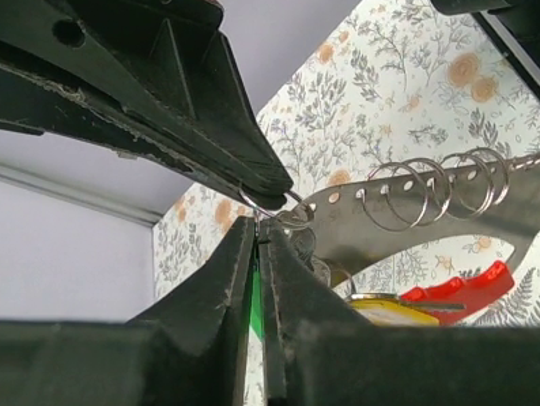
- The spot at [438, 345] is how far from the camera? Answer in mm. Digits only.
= 35
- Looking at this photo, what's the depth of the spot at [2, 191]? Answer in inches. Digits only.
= 36.5
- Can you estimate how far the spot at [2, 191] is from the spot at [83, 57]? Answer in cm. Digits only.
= 88.0
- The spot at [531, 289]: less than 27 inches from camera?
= yes
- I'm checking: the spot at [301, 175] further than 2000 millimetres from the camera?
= no
